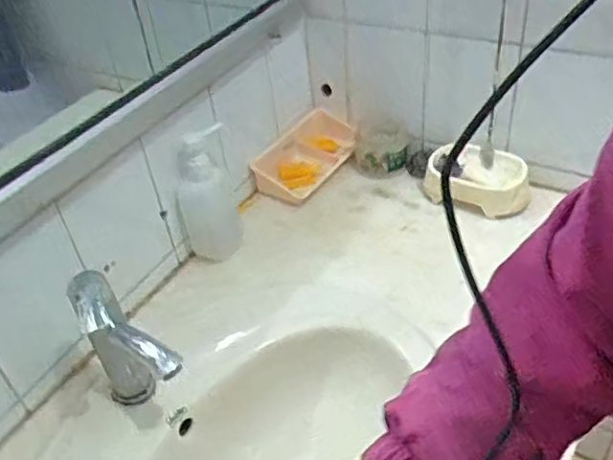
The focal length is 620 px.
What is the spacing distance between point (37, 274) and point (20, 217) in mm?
86

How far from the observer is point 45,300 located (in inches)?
29.88

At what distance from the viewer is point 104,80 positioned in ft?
5.206

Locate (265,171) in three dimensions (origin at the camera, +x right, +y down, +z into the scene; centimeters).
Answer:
(-7.0, -10.1, 106.2)

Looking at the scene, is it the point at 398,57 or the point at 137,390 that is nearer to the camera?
the point at 137,390

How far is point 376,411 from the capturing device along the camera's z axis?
839 millimetres

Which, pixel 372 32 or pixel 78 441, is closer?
pixel 78 441

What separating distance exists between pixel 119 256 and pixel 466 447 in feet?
1.997

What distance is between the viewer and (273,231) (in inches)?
38.73

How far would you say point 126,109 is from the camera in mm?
751

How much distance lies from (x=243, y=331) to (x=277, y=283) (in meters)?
0.101

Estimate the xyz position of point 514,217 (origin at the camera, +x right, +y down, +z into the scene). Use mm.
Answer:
(332, -21, 986)

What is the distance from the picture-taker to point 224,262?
0.962 m

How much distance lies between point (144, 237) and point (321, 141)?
0.421 meters

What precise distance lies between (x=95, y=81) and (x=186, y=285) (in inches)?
35.15

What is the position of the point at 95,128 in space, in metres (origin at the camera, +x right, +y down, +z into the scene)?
(-0.245, -0.117, 0.717)

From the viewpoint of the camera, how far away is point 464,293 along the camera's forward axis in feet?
2.745

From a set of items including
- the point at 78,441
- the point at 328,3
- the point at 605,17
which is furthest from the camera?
the point at 328,3

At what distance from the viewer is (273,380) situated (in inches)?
31.48

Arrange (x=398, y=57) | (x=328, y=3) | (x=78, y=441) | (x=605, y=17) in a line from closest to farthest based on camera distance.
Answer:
(x=78, y=441) < (x=605, y=17) < (x=328, y=3) < (x=398, y=57)

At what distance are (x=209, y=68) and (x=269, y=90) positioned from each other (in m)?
0.285

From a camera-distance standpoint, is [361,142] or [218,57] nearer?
[218,57]

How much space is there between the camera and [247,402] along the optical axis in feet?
2.584
